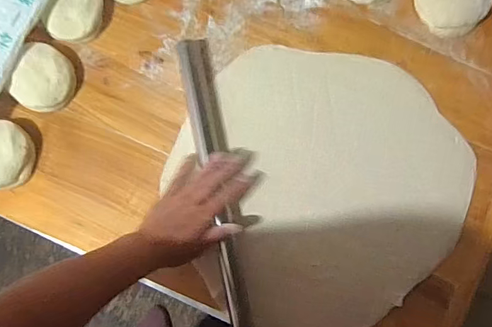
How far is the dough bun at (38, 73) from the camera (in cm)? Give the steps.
Opposite edges: (59, 50), (28, 110)
Actual size ≈ 9.8 cm
Apparent size = √((59 - 28)² + (110 - 50)²) = 68 px
Focal length ≈ 430 px
Depth = focal length · actual size / apparent size = 430 · 9.8 / 68 = 62.0 cm
